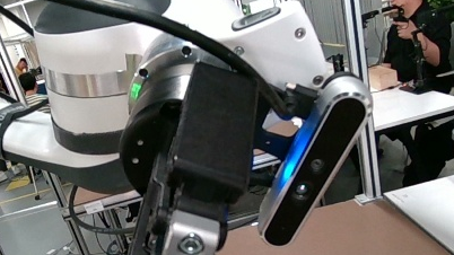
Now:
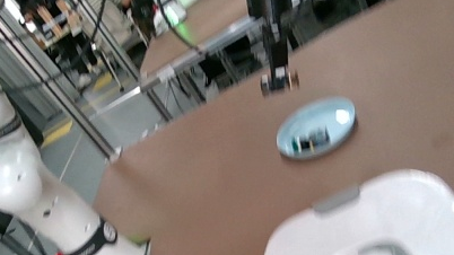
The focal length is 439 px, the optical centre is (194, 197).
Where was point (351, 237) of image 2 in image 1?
out of view
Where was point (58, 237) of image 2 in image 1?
out of view
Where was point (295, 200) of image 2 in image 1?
out of view
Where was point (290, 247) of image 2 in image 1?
out of view
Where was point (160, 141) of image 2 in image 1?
out of view
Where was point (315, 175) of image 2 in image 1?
out of view
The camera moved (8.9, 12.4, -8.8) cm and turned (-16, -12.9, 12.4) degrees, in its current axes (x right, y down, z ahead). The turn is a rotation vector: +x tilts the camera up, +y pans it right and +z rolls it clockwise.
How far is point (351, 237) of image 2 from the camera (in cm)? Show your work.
Match in image 1: out of view, so can't triangulate
Depth by eye ≈ 53.7 cm
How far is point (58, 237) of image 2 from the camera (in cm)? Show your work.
Match in image 1: out of view, so can't triangulate
Depth by eye ≈ 87.0 cm
